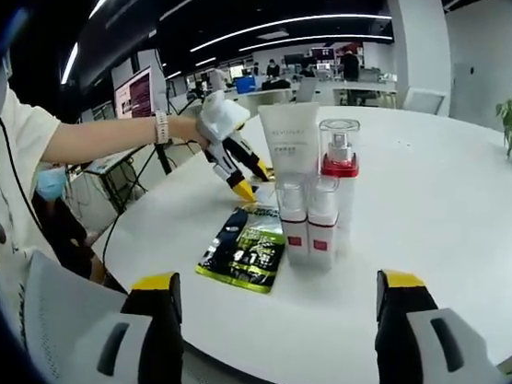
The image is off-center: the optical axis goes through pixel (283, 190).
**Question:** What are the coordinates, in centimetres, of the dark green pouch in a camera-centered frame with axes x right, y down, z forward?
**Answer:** (-4.9, 8.6, 26.8)

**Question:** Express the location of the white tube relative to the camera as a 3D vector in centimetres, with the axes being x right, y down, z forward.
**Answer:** (1.1, -4.0, 18.6)

